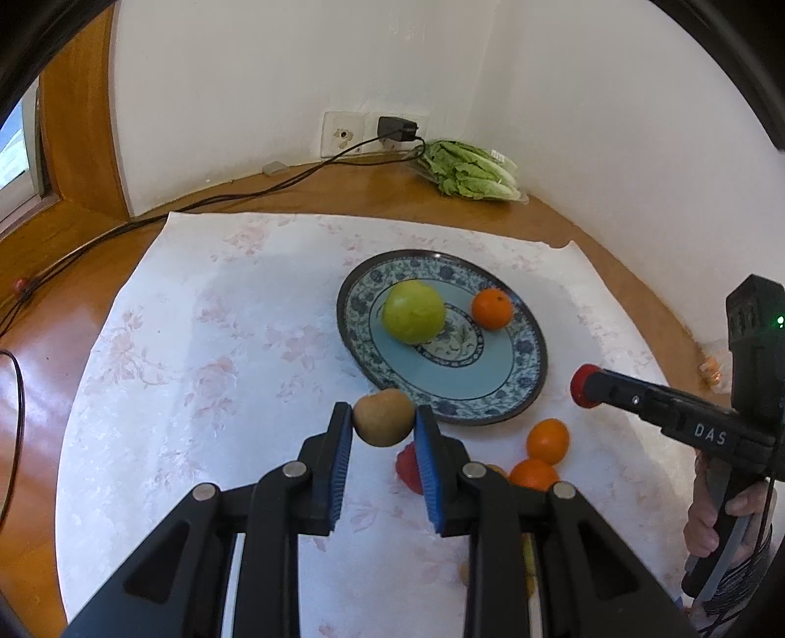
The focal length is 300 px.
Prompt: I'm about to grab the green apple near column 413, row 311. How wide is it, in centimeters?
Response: 5

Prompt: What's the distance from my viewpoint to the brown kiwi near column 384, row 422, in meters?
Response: 0.11

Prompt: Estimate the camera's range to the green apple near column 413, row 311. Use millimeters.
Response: 193

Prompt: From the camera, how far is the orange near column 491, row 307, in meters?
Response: 0.23

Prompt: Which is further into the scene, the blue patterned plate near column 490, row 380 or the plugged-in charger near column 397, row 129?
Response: plugged-in charger

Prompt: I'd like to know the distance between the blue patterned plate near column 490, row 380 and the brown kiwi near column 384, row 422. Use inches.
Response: 5

